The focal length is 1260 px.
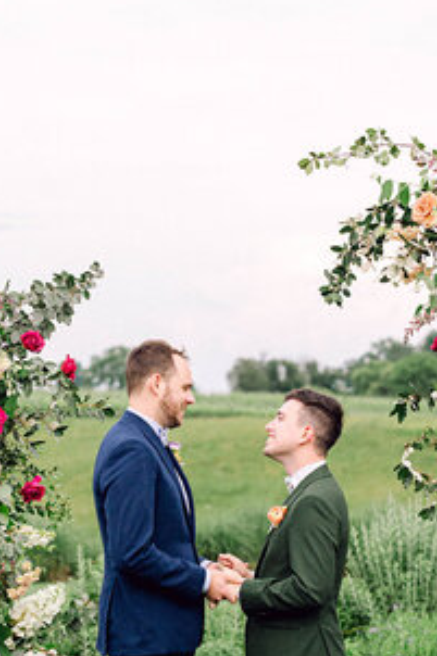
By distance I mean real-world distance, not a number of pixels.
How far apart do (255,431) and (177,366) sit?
23965 mm

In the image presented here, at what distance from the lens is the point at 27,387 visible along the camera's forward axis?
218 inches

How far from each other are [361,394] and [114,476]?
42.4 m

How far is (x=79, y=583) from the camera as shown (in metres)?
12.7

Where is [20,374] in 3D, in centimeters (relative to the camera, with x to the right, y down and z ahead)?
(-86, 21, 552)

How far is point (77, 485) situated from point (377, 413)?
11.5 meters

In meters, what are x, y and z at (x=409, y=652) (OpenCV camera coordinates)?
(1.52, 2.58, 9.87)

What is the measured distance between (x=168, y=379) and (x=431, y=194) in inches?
59.2

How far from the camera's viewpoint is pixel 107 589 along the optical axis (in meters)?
4.79

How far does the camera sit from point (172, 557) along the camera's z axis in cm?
477

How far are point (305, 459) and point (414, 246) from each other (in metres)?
1.29

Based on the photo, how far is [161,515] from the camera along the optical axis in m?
4.85

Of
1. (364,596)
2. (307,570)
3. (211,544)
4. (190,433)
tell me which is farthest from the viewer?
(190,433)

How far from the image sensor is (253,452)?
26890 mm

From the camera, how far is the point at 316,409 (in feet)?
16.2

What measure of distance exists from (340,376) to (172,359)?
42.4 meters

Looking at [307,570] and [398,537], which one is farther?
[398,537]

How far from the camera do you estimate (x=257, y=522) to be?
15.1 m

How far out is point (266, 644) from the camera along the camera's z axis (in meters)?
4.79

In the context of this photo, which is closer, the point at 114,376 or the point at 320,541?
the point at 320,541

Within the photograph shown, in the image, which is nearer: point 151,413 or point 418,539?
point 151,413

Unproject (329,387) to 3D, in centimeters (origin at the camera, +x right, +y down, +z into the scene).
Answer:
(394, 213, 4477)

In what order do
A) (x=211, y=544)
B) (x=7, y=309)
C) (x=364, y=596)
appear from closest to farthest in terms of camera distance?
1. (x=7, y=309)
2. (x=364, y=596)
3. (x=211, y=544)
